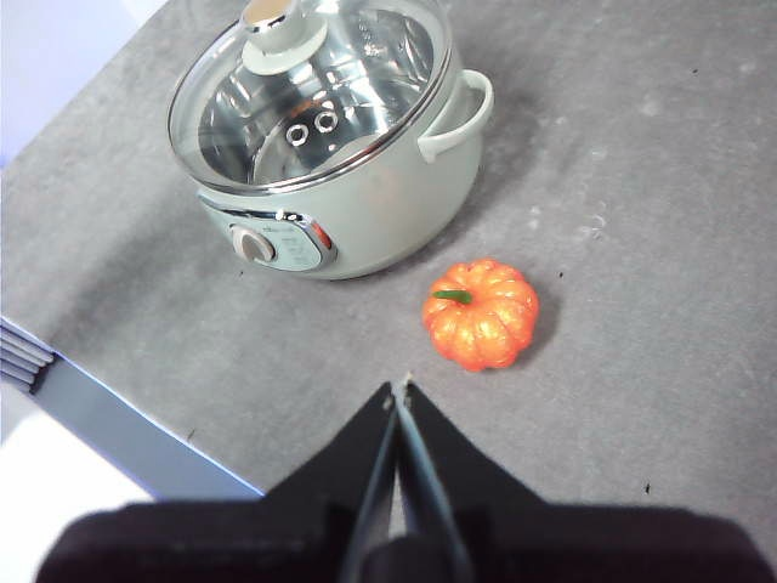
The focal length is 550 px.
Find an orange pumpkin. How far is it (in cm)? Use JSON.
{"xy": [481, 309], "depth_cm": 38.1}
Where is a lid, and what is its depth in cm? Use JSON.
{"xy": [308, 84], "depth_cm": 52.0}
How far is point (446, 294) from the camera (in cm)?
38.4
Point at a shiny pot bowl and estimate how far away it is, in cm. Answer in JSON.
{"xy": [324, 126], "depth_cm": 54.3}
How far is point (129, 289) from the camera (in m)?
0.571
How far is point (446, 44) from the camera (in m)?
0.403
